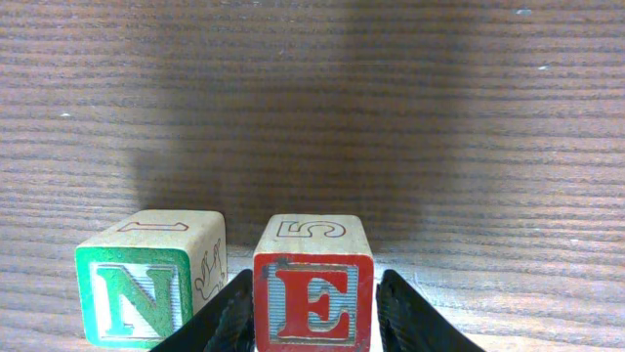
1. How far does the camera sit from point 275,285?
Approx. 0.078 metres.
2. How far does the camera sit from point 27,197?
Approx. 0.108 metres.
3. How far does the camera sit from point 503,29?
Approx. 0.093 metres.
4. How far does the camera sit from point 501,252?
Approx. 0.108 metres.
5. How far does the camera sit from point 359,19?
Approx. 0.094 metres.
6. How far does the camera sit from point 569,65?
Approx. 0.095 metres.
